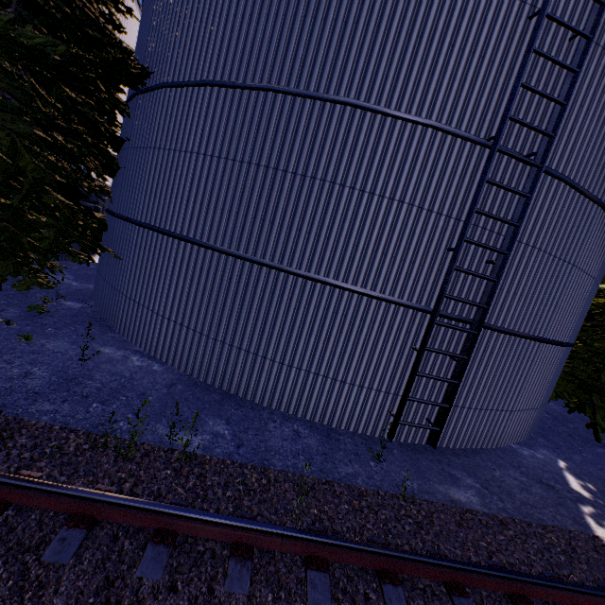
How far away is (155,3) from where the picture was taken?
7.27m

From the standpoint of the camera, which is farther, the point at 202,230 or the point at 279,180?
the point at 202,230

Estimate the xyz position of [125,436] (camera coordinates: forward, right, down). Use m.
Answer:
(4.32, -2.53, 1.91)

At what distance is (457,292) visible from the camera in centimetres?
582

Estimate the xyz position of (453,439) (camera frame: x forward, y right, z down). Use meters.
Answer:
(6.62, 3.30, 2.99)

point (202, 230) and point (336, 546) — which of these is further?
point (202, 230)

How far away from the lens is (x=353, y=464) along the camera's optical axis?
5137 millimetres

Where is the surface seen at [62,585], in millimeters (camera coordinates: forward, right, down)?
(2395, -1897, 2241)

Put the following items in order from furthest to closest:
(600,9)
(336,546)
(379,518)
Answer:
1. (600,9)
2. (379,518)
3. (336,546)

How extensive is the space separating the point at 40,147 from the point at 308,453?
991cm

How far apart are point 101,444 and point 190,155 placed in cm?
547

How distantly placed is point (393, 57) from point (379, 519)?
23.3ft

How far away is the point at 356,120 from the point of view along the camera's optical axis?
5.31 m

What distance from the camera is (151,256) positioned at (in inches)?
274

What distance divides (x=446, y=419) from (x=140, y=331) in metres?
6.95

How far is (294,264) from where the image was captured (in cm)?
576

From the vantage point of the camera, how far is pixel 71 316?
308 inches

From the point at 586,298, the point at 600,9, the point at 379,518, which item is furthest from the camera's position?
the point at 586,298

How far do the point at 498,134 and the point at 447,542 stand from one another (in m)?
6.09

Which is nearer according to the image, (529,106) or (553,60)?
(553,60)

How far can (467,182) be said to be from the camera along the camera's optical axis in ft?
17.9

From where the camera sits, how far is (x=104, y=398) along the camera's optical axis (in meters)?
5.01

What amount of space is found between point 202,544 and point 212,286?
170 inches
